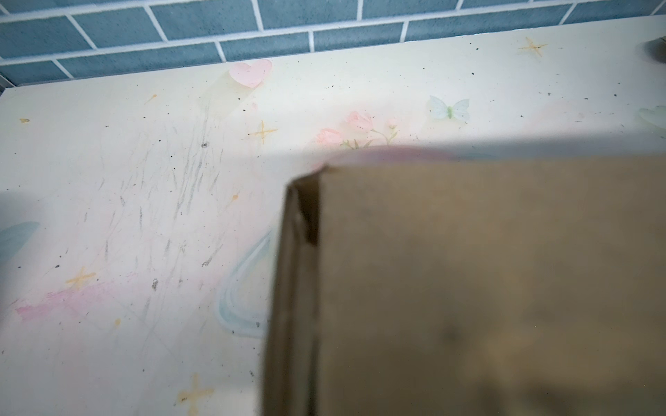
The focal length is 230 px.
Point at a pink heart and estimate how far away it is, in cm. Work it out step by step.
Pixel: (248, 75)
Endpoints: (231, 77), (269, 72)
Span in pixels = √((269 - 231)² + (77 - 72)²) = 38 px
Physical span ≈ 4.6 cm
Distance = focal length · physical span / span in pixels = 230 · 4.6 / 38 = 27.8 cm
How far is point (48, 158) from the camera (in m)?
0.248
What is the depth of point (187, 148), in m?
0.242
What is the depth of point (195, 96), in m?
0.273
